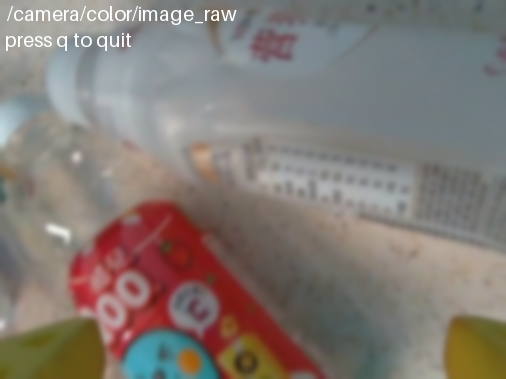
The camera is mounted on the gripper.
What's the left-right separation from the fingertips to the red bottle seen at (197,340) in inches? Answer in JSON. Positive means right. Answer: {"right_in": -1.0}
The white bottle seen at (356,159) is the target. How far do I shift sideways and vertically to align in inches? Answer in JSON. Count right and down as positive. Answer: {"right_in": 0.9, "down_in": -0.8}
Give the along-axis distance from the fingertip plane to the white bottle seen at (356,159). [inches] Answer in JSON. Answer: {"estimate_in": 1.9}
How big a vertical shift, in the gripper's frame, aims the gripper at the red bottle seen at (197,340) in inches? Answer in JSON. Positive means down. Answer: {"down_in": 1.8}
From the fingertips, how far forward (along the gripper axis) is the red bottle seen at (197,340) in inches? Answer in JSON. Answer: {"estimate_in": 1.7}
